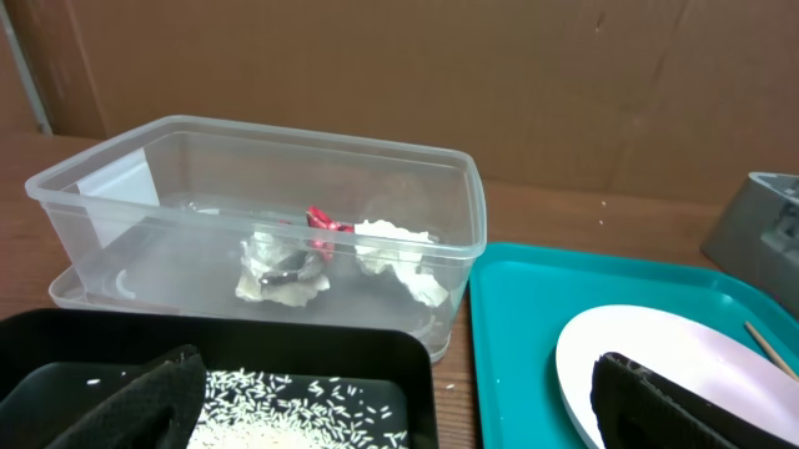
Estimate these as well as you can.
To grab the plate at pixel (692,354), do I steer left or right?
right
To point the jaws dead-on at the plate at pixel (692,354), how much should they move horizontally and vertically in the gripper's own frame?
23.5 cm right and 16.4 cm down
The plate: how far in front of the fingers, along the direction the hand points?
17.5 cm
